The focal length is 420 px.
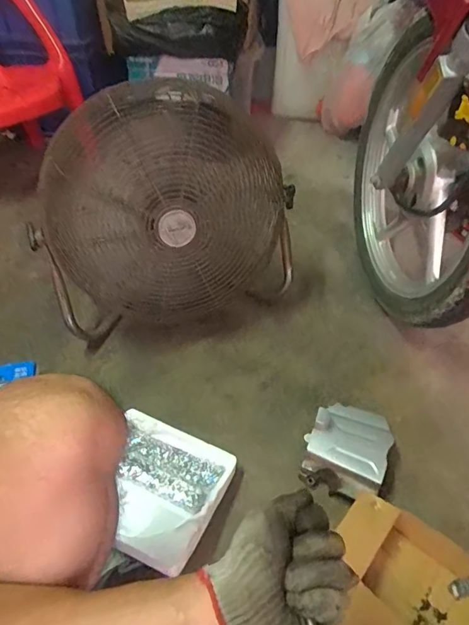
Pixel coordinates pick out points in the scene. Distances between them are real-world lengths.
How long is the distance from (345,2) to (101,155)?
1.20 m

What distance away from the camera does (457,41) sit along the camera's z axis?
0.57 meters

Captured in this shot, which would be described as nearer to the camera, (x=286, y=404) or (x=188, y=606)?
(x=188, y=606)

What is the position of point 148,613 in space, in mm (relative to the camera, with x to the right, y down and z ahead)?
(-59, 208, 292)

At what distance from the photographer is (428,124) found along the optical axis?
0.68 meters

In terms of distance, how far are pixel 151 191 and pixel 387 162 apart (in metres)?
0.44

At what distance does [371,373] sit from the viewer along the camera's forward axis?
2.970ft

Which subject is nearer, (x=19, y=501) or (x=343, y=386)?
(x=19, y=501)

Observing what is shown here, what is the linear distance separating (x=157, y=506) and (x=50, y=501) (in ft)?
1.35

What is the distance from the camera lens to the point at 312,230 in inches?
49.65

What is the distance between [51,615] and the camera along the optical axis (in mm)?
287

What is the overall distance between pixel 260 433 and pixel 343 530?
239mm

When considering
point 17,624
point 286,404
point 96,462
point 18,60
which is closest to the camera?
point 17,624

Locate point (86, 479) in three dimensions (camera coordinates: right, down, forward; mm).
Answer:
(-116, 131, 333)

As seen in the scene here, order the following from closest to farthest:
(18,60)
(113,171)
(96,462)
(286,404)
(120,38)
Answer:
(96,462) < (113,171) < (286,404) < (120,38) < (18,60)

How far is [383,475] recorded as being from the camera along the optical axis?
0.70 meters

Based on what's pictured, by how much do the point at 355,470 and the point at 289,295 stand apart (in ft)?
1.66

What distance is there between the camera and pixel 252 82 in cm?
159.8

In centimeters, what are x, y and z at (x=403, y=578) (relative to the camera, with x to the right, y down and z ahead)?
(25.9, 40.8, 65.0)

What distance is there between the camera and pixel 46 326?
1103 millimetres

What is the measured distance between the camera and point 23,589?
0.990 ft

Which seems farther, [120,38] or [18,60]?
[18,60]

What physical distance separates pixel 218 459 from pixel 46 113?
1261 mm
